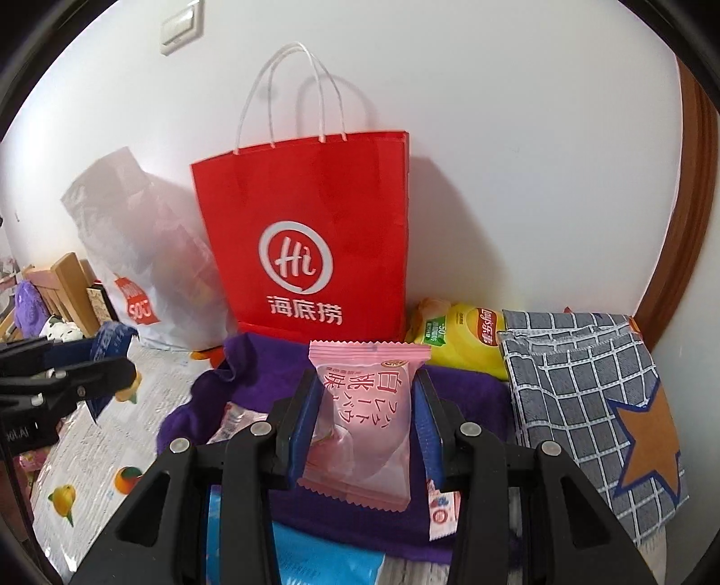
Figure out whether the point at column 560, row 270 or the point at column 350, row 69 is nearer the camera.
For the point at column 350, row 69 versus the point at column 560, row 270, closer to the camera is the point at column 350, row 69.
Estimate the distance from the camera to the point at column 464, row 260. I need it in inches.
The camera depth at the point at column 464, row 260 is 14.1 inches.
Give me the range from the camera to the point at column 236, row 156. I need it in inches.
The camera sees the point at column 236, row 156 at a depth of 8.4 inches.
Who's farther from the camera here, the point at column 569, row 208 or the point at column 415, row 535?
Given the point at column 569, row 208 and the point at column 415, row 535, the farther one from the lens is the point at column 569, row 208.
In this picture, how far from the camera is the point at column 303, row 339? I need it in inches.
Measured from the camera, the point at column 303, row 339 is 13.5 inches away.
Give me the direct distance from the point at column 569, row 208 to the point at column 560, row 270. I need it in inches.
The point at column 560, row 270 lies at a distance from the point at column 569, row 208 of about 3.8 inches.
